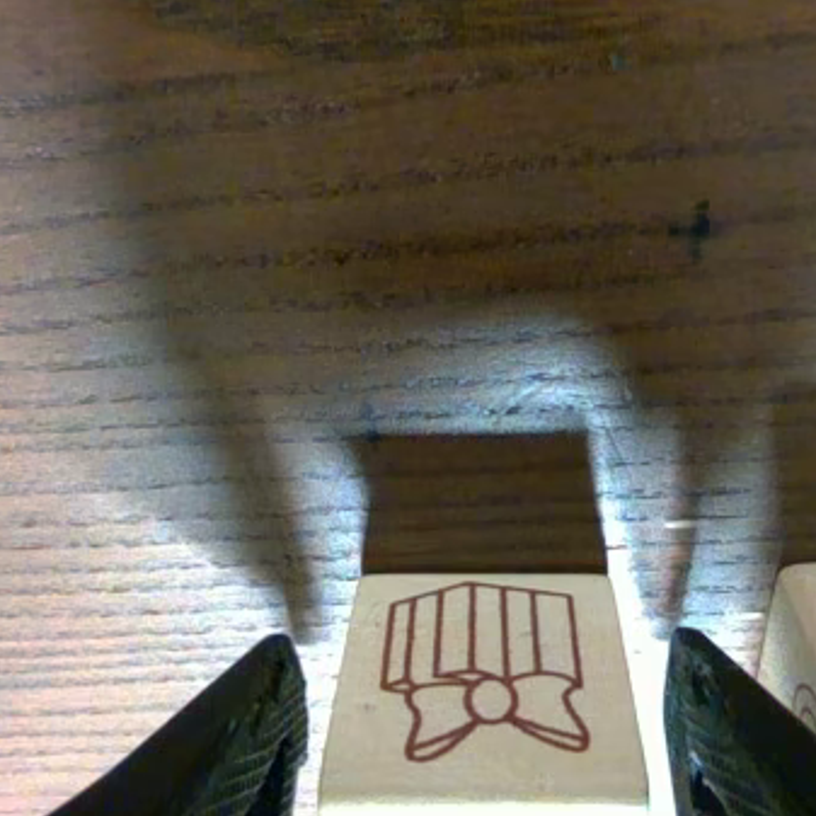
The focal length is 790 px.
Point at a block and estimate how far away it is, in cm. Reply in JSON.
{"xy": [485, 751], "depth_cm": 7.4}
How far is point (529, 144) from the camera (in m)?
0.068
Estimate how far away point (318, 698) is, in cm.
10.6
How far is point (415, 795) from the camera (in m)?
0.071
